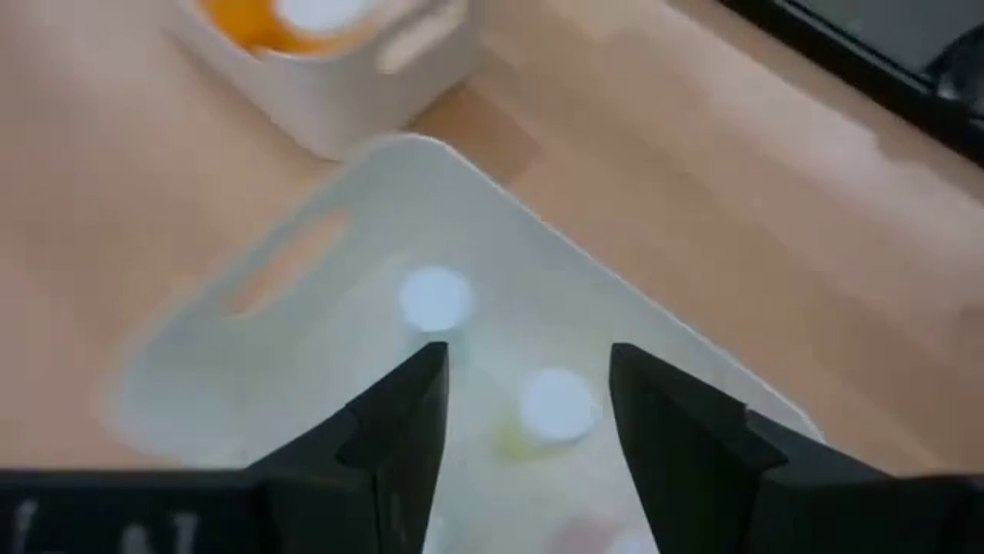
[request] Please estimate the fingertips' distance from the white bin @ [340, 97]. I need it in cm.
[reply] 17.6 centimeters.
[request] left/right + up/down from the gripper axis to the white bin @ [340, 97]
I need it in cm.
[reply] Left by 8.1 centimeters, then up by 5.1 centimeters.
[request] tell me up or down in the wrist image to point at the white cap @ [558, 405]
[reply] Down.
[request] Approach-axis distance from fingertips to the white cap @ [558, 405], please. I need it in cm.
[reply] 9.1 centimeters.
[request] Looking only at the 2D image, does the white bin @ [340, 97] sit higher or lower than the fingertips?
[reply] Higher.
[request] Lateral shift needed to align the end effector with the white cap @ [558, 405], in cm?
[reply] Right by 1.9 centimeters.
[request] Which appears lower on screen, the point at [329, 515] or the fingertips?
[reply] The point at [329, 515].
